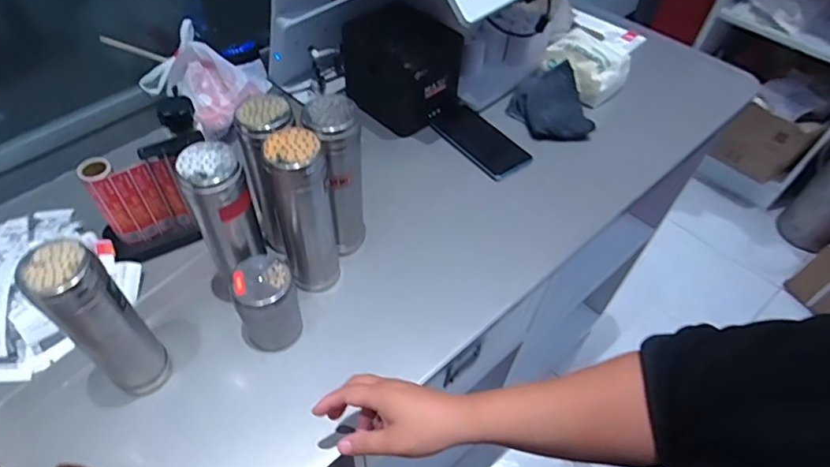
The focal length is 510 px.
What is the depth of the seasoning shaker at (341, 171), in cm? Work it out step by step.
Edges: (318, 95), (361, 246)
Real size ≈ 18.8 cm
Apparent size = √((361 - 318)² + (246 - 95)²) = 157 px
Depth = focal length × real size / apparent size = 510 × 18.8 / 157 = 61.1 cm
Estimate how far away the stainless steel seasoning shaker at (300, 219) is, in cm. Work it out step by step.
Edges: (286, 126), (325, 290)
Real size ≈ 19.4 cm
Apparent size = √((325 - 286)² + (290 - 126)²) = 169 px
Depth = focal length × real size / apparent size = 510 × 19.4 / 169 = 58.5 cm
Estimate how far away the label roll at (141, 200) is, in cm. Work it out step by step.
Edges: (101, 157), (137, 244)
Real size ≈ 11.9 cm
Apparent size = √((137 - 101)² + (244 - 157)²) = 94 px
Depth = focal length × real size / apparent size = 510 × 11.9 / 94 = 64.6 cm
